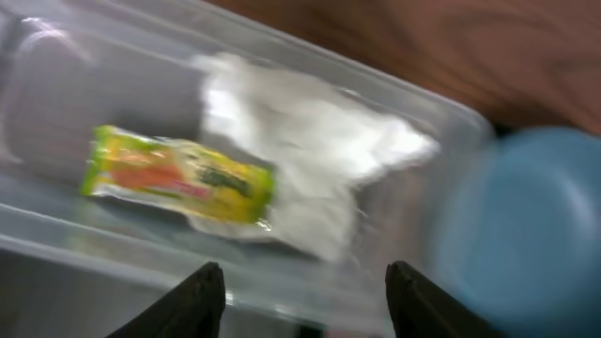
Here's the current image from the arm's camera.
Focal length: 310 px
Q: From the viewpoint of someone facing the lens, which side is the yellow-green snack wrapper on when compared to the white tissue, right or left?
A: Right.
Q: To pass between the yellow-green snack wrapper and the white tissue without going around either, which side of the yellow-green snack wrapper should the fingers skim past, right or left?
A: Right.
